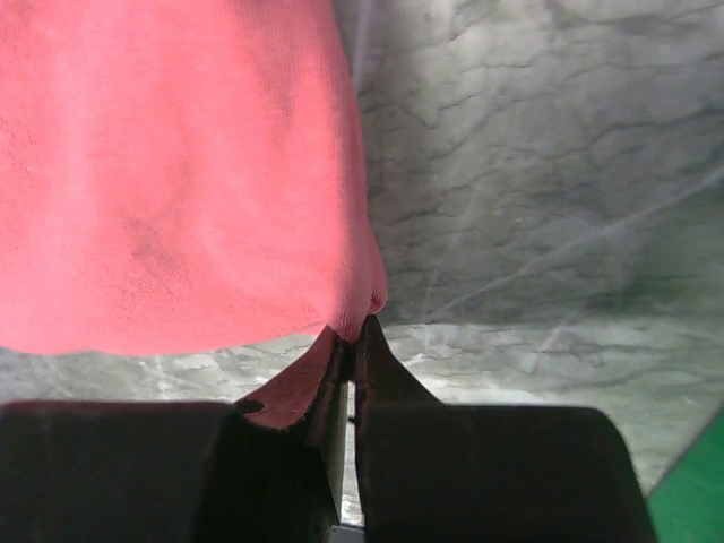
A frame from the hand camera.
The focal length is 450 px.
Hey, which is nearer the camera, point (395, 270) or point (312, 222)? Answer in a sentence.
Point (312, 222) is nearer the lens.
How far back from the lens is point (198, 20)? [cm] Tell me briefly.
Close to 9.2 centimetres.
Point (131, 258) is how far from the camera? [cm] Answer in a sentence.
I'd say 14.2 centimetres.
Estimate the distance from the camera to point (484, 17). [cm] Tell me briefly.
Roughly 8.6 centimetres from the viewpoint.
So which is further, point (671, 517) or point (499, 48)? Answer in a sentence.
It would be point (671, 517).
Measure the straight-line distance from point (484, 17) to point (499, 48). [cm] Answer in a sentence.
I'd say 0.7 centimetres.
distance point (312, 222) and point (395, 270)
[cm] Tell me briefly.
approx 3.3 centimetres
Kindly provide the distance between point (131, 258) and point (671, 517). [cm] Answer in a sentence.
I get 21.8 centimetres.
